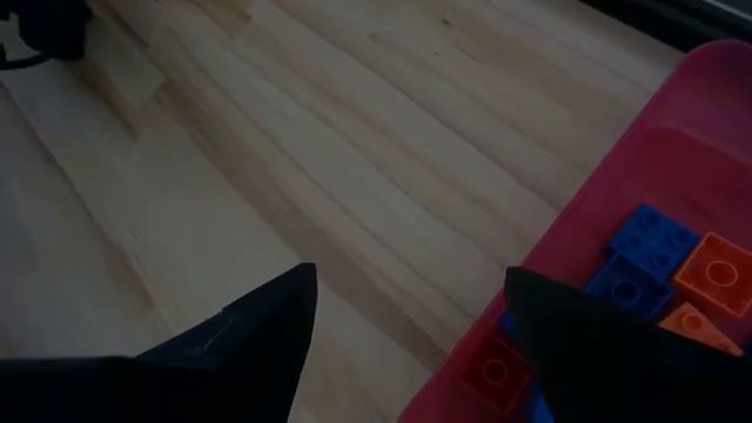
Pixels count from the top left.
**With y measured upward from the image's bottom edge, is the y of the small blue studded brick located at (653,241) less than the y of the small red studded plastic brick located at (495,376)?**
No

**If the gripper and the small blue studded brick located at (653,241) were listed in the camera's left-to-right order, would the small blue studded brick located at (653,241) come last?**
Yes

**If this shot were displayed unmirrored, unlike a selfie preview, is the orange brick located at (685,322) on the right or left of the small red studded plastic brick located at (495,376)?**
Right

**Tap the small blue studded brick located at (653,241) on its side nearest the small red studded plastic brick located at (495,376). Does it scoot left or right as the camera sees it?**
Right

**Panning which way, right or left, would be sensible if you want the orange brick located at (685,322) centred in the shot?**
Right

